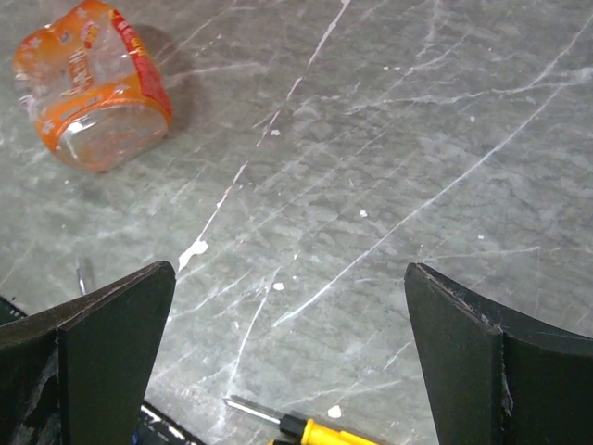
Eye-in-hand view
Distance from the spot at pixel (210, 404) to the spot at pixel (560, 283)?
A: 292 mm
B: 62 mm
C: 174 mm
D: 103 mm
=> A
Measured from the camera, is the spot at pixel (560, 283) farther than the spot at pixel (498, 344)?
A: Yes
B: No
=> A
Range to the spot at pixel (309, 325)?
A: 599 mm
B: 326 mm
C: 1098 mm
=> B
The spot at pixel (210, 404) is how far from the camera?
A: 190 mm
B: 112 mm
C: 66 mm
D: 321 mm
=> D
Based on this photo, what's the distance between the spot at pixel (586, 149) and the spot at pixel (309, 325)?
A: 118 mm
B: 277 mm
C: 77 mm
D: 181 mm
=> B
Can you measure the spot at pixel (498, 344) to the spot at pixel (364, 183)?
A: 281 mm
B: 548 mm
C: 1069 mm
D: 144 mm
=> A
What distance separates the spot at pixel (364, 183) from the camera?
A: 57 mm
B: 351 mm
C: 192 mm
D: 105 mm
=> B
